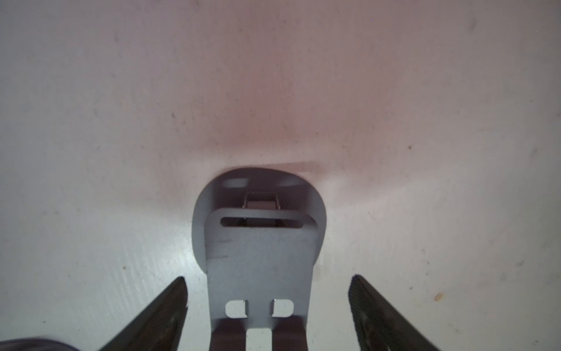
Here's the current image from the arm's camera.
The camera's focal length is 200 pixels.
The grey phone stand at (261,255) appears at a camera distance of 107 millimetres.
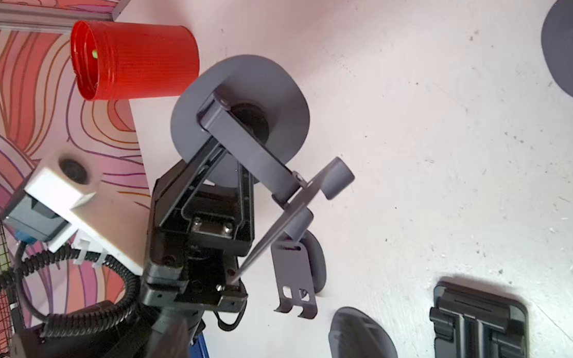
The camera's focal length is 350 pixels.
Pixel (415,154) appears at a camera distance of 340 millimetres.
